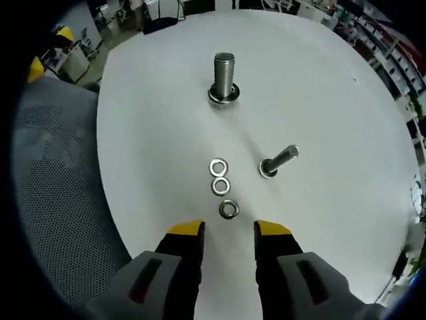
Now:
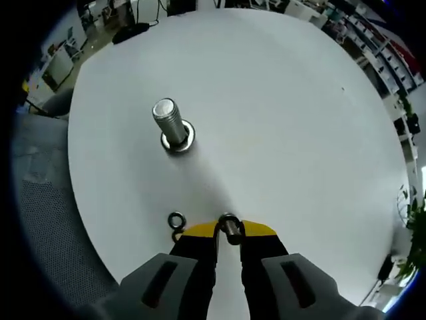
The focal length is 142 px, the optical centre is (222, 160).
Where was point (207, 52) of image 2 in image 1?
[237, 41]
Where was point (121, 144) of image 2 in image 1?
[163, 102]
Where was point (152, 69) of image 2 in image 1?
[190, 51]
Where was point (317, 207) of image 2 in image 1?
[344, 170]
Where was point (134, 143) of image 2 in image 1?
[178, 101]
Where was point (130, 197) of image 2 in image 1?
[169, 146]
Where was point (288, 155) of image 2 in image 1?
[314, 119]
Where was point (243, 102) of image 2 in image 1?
[273, 77]
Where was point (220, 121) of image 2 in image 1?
[256, 89]
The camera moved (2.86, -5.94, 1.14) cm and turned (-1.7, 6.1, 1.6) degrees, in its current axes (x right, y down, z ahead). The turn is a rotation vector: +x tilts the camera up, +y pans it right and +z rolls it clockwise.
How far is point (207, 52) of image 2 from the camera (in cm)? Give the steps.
Match in image 1: (237, 41)
Lens distortion: too large to triangulate
Depth ≈ 19.8 cm
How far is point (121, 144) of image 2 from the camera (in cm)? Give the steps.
Match in image 1: (163, 102)
Lens distortion: too large to triangulate
Depth ≈ 14.4 cm
